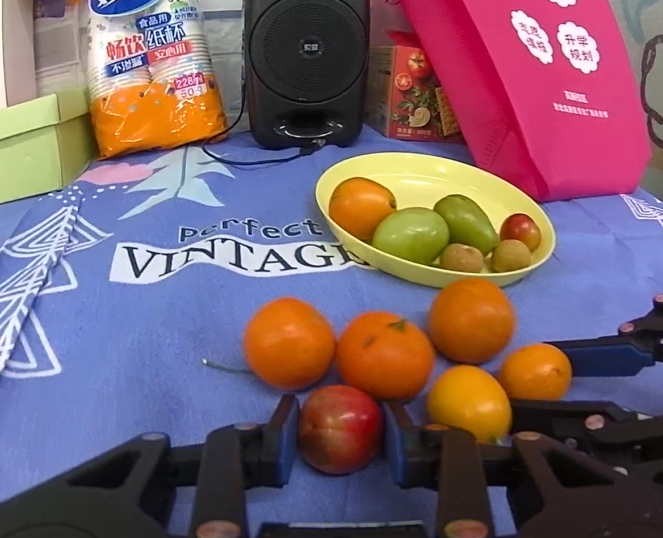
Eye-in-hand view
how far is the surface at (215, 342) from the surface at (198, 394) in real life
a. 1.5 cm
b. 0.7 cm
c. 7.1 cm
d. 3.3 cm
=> d. 3.3 cm
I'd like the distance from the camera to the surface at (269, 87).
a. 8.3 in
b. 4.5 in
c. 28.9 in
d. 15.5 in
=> d. 15.5 in
